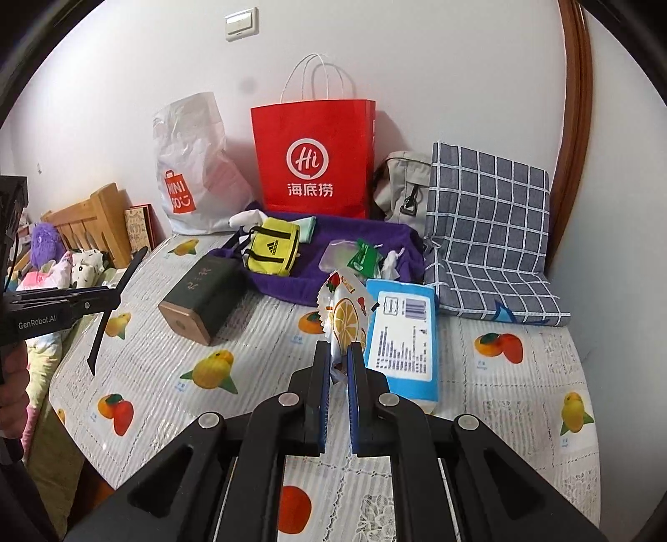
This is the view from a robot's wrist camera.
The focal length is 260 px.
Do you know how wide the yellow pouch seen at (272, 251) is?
~3.2 in
